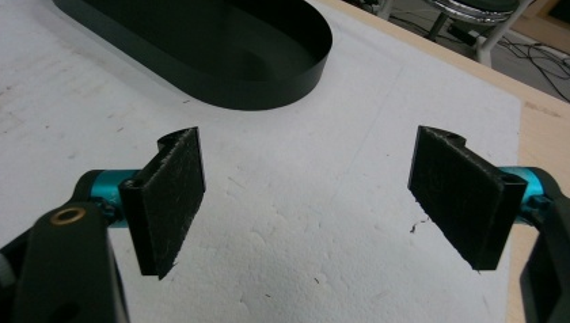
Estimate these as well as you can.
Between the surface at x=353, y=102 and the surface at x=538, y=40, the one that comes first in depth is the surface at x=353, y=102.
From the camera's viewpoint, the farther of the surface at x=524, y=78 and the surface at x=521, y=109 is the surface at x=524, y=78.
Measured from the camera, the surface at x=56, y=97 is 20.7 centimetres away.
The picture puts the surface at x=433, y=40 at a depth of 99.9 centimetres.
